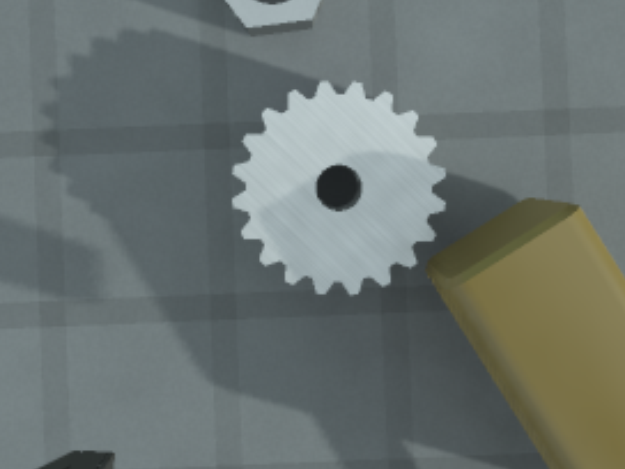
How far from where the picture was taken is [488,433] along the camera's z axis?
15.7 cm

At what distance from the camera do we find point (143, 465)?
6.22 inches

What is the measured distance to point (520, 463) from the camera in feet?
0.517

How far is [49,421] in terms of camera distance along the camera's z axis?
0.157 m

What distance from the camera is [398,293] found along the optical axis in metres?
0.155

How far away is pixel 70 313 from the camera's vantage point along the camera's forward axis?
156 mm
